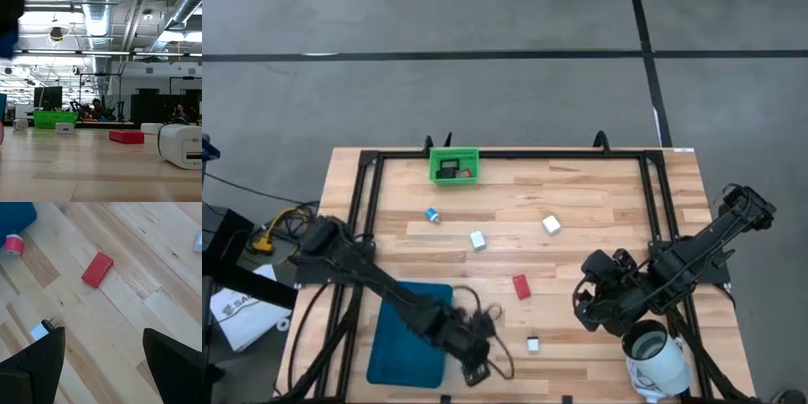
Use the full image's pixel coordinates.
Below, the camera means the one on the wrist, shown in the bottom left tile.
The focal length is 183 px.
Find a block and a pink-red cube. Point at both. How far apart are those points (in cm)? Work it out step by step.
Block: at (97, 270), depth ≈ 34.5 cm
Pink-red cube: at (14, 244), depth ≈ 37.8 cm
Gap across the image ≈ 18.2 cm
Depth gap = 37.8 - 34.5 = 3.3 cm
Total distance = sqrt(gap across the image^2 + depth gap^2) = sqrt(18.2^2 + 3.3^2) = 18.5 cm
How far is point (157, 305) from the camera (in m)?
0.33
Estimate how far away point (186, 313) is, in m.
0.32
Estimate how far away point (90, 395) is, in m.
0.32
